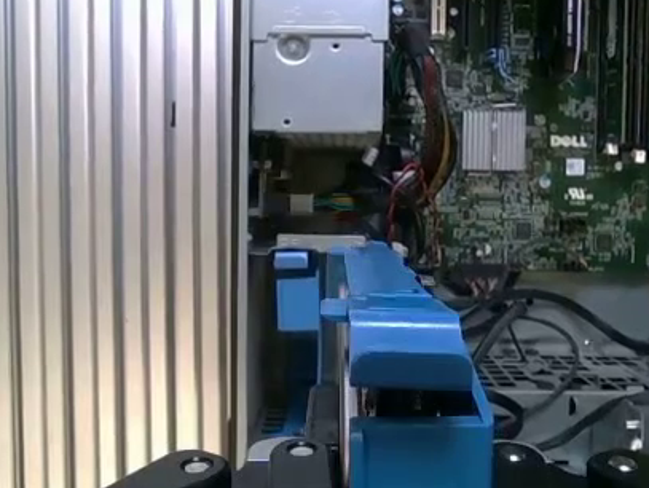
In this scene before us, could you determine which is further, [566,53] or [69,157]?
[69,157]

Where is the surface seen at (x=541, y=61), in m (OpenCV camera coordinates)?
(0.147, -0.124, 0.422)

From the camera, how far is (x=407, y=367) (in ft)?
0.326

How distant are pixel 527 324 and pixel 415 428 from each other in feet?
1.287

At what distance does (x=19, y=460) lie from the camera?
484 millimetres

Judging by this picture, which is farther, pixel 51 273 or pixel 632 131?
pixel 51 273

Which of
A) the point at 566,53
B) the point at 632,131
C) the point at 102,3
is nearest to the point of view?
the point at 566,53

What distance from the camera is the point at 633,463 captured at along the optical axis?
4.38 inches

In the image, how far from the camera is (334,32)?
0.973ft

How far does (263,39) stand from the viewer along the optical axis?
0.979 feet

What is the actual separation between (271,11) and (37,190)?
26.9cm

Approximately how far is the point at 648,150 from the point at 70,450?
474 mm

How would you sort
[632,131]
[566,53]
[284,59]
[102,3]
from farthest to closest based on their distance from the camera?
[102,3] → [632,131] → [566,53] → [284,59]

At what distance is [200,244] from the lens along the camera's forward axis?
1.570ft

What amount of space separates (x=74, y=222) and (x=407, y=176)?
253mm

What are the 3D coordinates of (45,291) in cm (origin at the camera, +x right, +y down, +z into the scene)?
(-21.0, 3.5, 47.7)

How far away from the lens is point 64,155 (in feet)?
1.551

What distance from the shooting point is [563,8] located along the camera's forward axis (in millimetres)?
370

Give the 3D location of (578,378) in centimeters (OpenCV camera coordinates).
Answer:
(16.2, 8.6, 40.4)

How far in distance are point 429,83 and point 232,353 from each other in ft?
0.641

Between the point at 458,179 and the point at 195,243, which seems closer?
the point at 458,179

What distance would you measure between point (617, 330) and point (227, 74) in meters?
0.338

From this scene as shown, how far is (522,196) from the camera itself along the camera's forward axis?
447 millimetres
